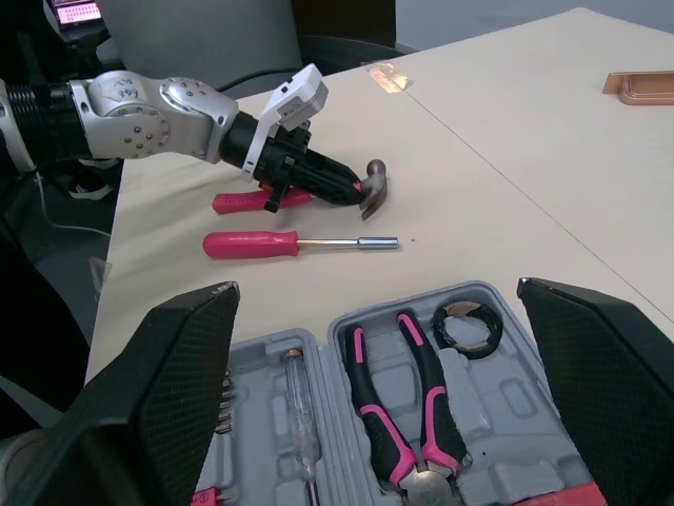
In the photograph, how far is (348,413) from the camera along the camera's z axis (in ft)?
0.777

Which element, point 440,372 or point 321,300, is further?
point 321,300

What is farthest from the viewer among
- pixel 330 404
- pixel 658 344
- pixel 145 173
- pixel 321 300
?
pixel 145 173

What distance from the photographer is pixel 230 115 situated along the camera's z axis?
0.364 meters

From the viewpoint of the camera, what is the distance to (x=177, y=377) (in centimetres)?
6.7

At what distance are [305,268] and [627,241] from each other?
25.7 cm

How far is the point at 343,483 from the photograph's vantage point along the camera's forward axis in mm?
210

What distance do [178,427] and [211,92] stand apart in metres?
0.361

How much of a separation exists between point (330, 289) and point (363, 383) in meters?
0.097

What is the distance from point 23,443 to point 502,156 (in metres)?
0.502

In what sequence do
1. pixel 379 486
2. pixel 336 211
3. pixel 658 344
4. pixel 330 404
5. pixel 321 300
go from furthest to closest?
pixel 336 211 > pixel 321 300 > pixel 330 404 > pixel 379 486 > pixel 658 344

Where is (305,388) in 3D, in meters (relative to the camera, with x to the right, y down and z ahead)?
(-0.020, 0.081, 0.256)

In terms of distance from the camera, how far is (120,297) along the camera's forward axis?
358mm

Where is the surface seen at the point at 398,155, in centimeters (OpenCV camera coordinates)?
(6.7, -11.2, 46.4)

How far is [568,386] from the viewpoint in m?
0.082

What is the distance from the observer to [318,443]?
0.231 m

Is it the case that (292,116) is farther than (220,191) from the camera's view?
No

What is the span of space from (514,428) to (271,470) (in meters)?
0.134

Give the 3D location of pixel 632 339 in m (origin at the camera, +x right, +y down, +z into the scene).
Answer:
(0.047, 0.013, 0.065)

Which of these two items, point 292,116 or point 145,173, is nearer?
point 292,116

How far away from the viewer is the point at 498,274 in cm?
31.5

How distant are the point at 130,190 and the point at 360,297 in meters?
0.339

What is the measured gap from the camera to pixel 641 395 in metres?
0.061
